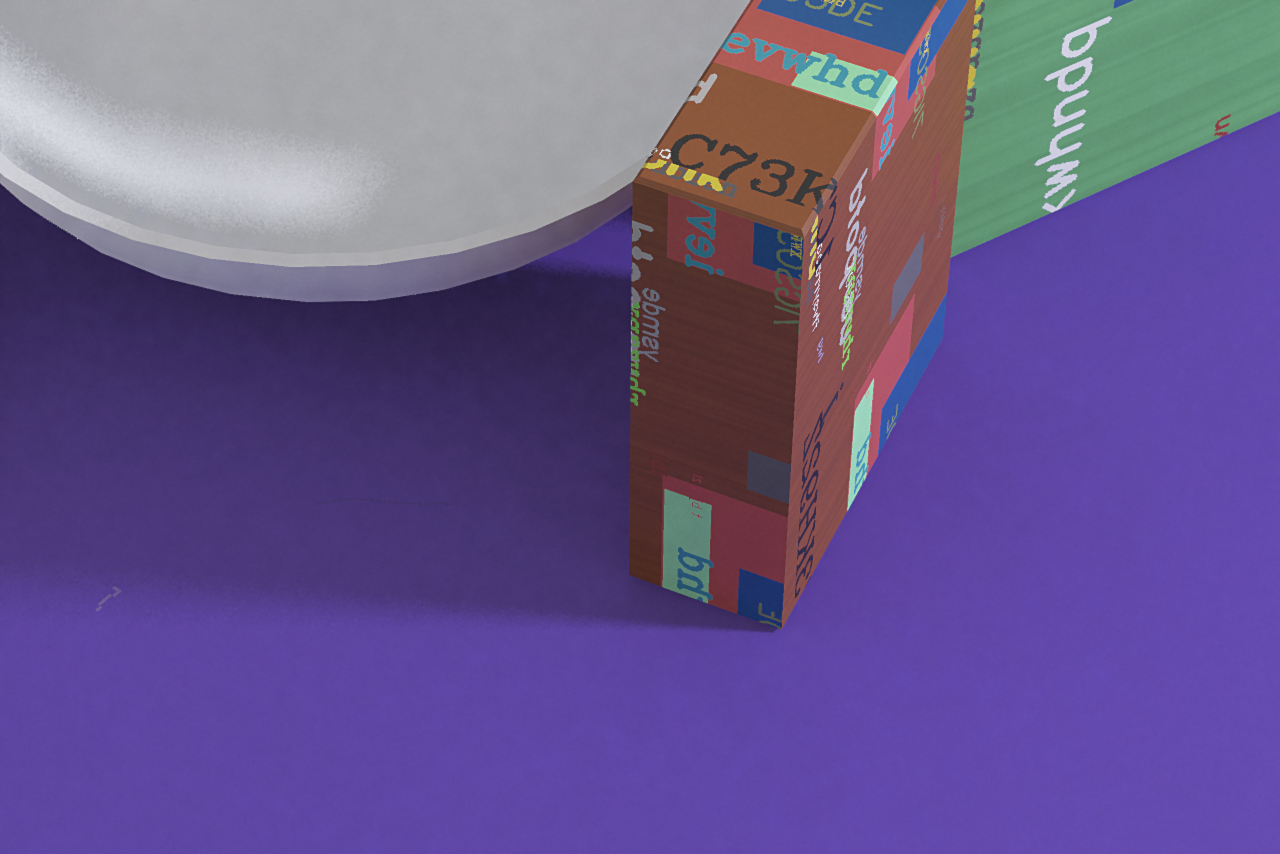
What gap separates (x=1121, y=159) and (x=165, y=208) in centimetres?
17.6

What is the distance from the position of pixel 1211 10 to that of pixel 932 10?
0.105 metres

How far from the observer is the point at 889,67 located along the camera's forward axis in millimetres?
593

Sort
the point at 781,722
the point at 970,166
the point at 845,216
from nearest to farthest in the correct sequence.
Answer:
the point at 845,216 → the point at 781,722 → the point at 970,166

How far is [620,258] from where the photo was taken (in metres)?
0.697

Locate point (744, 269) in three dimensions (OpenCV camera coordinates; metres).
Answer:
(0.016, -0.024, 0.580)

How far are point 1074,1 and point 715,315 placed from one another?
0.373ft

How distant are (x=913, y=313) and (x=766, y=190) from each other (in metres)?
0.086

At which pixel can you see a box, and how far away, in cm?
(788,286), 57.8 cm

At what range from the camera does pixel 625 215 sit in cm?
70.4

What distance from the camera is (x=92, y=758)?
24.47 inches

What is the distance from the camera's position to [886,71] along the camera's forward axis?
59.2cm

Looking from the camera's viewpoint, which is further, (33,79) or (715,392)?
(33,79)

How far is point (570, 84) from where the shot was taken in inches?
28.36

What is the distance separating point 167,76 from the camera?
721 millimetres

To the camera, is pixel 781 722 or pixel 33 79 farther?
pixel 33 79

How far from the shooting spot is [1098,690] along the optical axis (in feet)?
2.075

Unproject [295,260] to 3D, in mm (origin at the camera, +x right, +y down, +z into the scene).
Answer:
(-58, -28, 639)
